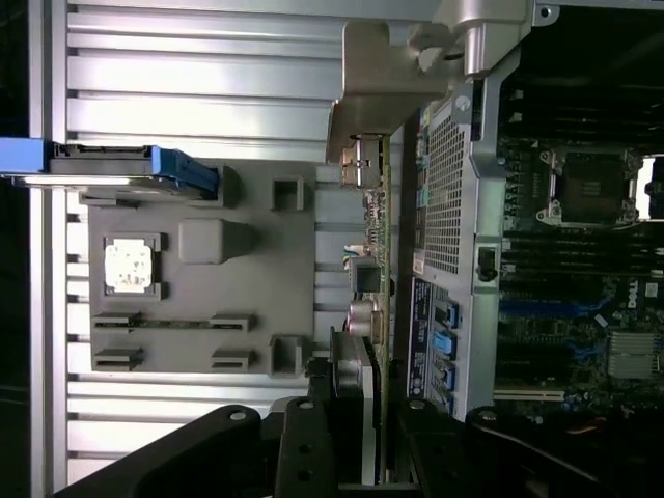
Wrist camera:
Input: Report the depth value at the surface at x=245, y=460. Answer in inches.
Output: I'd say 3.8 inches.
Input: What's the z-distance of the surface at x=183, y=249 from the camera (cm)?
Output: Looks like 25.6 centimetres.
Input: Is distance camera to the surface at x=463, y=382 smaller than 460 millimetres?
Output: Yes.
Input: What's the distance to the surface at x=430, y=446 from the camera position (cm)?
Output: Roughly 8.7 centimetres from the viewpoint.
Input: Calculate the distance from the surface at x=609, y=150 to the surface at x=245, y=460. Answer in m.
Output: Just about 0.427 metres.
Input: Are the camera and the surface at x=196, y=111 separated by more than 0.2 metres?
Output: Yes.
